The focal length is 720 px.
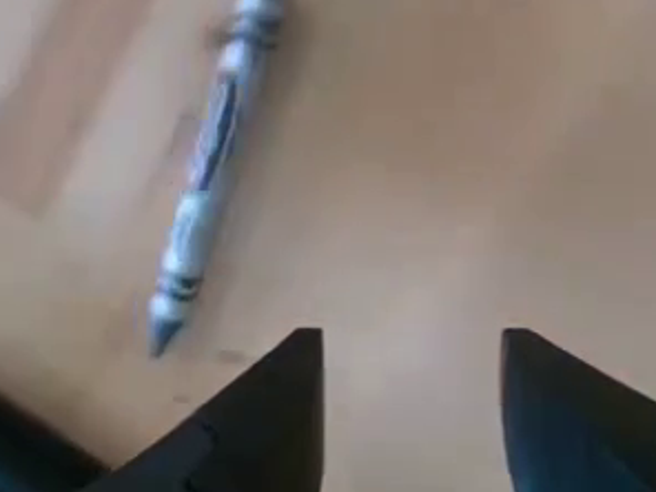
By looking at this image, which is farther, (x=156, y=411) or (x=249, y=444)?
(x=156, y=411)

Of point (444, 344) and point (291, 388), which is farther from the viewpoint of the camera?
point (444, 344)

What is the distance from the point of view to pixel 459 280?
15.9cm

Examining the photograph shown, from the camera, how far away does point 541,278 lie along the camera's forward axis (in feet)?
0.506

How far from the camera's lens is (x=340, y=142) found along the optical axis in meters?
0.156

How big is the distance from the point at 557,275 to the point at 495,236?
16mm

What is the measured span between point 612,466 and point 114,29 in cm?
13.6

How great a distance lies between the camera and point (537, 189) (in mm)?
149

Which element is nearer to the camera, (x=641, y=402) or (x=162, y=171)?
(x=641, y=402)

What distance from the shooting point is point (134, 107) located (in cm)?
16.4

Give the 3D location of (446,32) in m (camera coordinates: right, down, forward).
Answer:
(0.024, -0.043, 0.144)

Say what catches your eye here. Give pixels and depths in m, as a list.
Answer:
- grey crayon [211, 167]: 0.162 m

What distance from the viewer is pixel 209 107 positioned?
0.159 m

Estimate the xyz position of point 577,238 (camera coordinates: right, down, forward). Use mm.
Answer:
(53, -2, 150)

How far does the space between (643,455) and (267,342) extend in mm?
117

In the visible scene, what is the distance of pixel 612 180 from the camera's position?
5.71 inches

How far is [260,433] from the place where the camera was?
7.1 centimetres

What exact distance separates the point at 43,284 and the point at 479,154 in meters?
0.112
